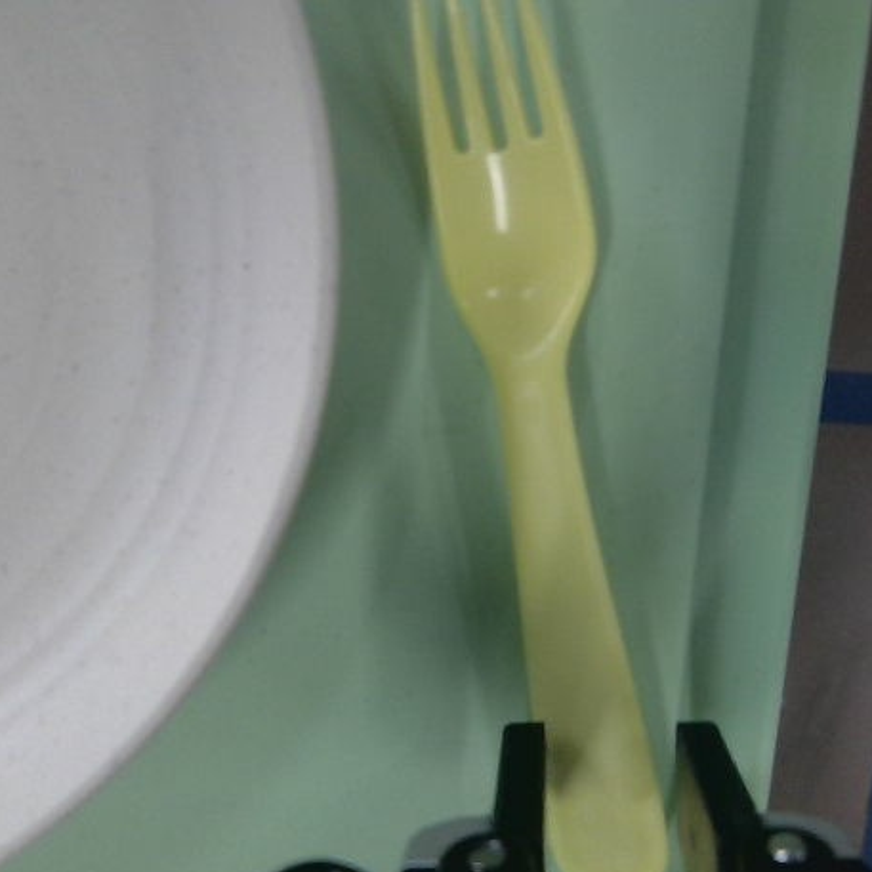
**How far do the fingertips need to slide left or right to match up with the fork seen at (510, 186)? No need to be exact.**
2 cm to the left or so.

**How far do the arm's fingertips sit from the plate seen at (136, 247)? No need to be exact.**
12 cm from the fingertips.

